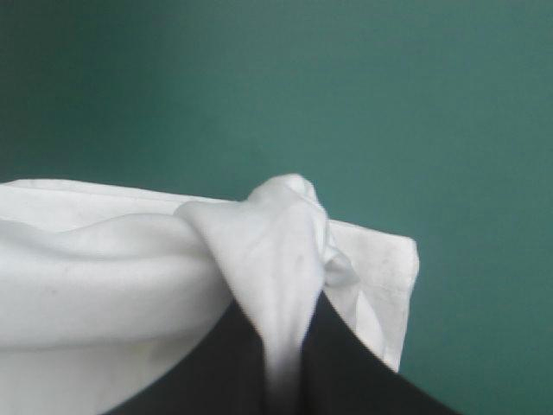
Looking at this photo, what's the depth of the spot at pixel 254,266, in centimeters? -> It's 10.8 centimeters away.
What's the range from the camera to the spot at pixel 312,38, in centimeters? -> Around 19.1 centimeters.
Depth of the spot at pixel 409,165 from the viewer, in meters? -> Estimated at 0.185 meters.
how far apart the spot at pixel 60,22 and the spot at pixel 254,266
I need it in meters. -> The distance is about 0.153 meters.
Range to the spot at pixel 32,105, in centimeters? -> Looks like 18.6 centimeters.
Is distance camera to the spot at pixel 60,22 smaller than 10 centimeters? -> nope
